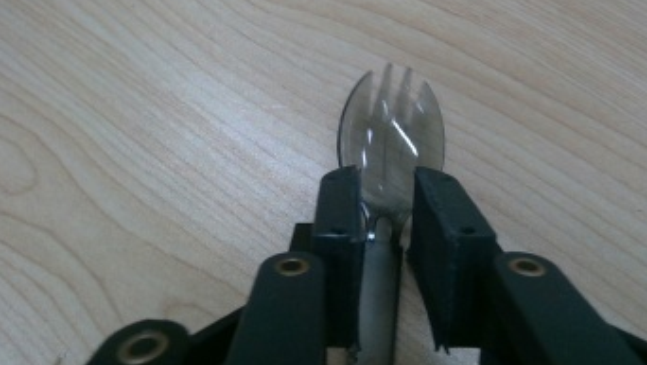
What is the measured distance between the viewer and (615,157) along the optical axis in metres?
0.121

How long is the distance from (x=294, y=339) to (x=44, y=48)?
0.140m

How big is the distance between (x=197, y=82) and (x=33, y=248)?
0.065 metres

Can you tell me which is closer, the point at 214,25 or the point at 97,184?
the point at 97,184

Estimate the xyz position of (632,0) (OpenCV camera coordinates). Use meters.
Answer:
(0.116, -0.068, 0.144)

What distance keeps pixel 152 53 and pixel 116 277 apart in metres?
0.073

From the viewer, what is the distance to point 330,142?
0.410 ft

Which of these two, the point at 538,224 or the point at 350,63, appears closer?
the point at 538,224

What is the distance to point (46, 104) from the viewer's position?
0.132m

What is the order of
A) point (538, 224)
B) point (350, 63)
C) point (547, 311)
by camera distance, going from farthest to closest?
point (350, 63) > point (538, 224) > point (547, 311)

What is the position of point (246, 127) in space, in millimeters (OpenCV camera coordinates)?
(-23, -17, 128)

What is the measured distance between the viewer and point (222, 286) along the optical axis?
11.1cm

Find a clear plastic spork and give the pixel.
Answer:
(388, 139)

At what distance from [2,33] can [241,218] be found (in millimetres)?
106

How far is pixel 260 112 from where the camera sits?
130 millimetres

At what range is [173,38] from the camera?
141 millimetres

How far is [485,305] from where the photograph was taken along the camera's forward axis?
7.2 centimetres

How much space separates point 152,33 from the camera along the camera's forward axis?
14.2 cm
